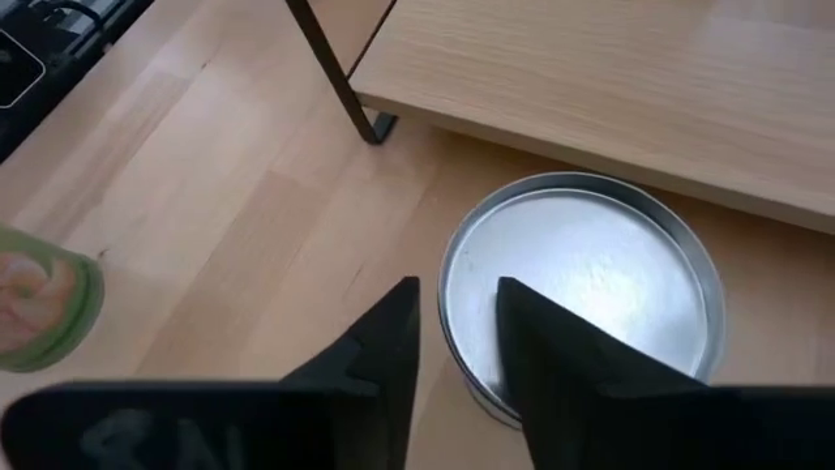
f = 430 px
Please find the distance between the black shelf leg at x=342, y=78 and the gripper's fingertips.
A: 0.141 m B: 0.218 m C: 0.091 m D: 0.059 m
A
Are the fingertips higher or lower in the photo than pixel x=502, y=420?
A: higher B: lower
A
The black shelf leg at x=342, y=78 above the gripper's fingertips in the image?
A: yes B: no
A
